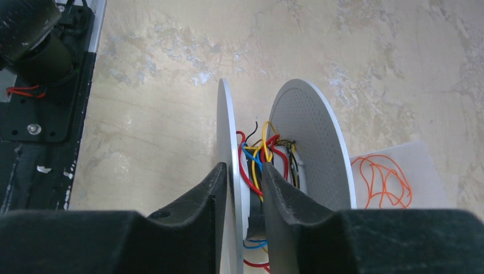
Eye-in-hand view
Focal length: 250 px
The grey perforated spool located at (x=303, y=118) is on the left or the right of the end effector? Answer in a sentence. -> Relative to the gripper, the grey perforated spool located at (x=303, y=118) is on the right.
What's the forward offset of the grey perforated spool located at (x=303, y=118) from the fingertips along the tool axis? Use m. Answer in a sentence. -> The remaining forward travel before the fingers are even with the grey perforated spool located at (x=303, y=118) is 0.050m.
